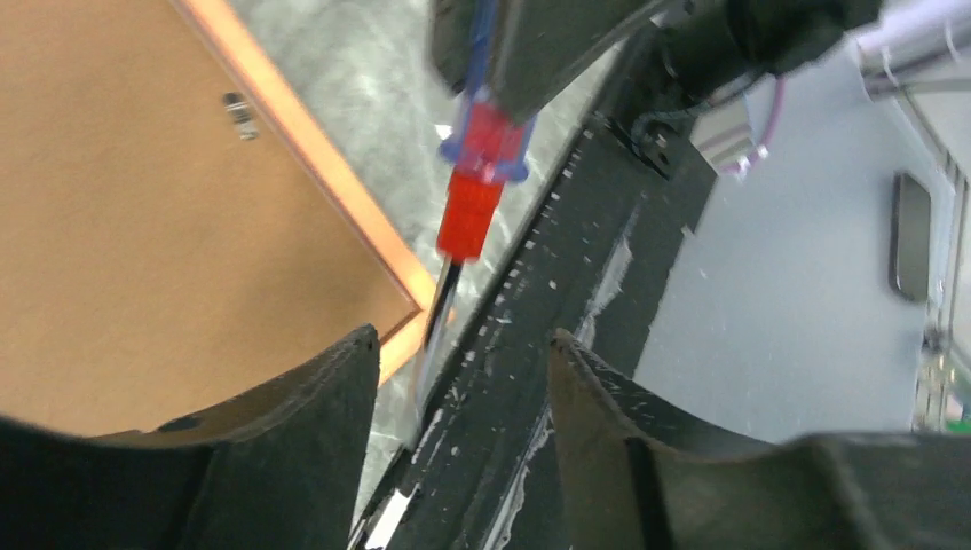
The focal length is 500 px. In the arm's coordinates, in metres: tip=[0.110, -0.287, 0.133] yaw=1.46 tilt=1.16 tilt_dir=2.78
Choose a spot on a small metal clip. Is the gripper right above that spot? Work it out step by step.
Small metal clip: pixel (234, 103)
Spot straight below the gripper: (361, 353)
Error right in the image: about -0.069 m
Error up in the image: about 0.112 m
Image right, in the arm's axes = (cos(yaw), sin(yaw)) = (cos(1.46), sin(1.46)) = (0.111, 0.994)
Image up, in the arm's axes = (-sin(yaw), cos(yaw)) = (-0.994, 0.111)
Move = error right * image right + error up * image up = -0.069 * (0.111, 0.994) + 0.112 * (-0.994, 0.111) = (-0.119, -0.056) m
Goal = tip + move = (0.110, -0.287) + (-0.119, -0.056) = (-0.009, -0.343) m
Distance to move = sqrt((-0.119)^2 + (-0.056)^2) = 0.132 m
Lined up (within 0.02 m)? 0.132 >= 0.02, so no
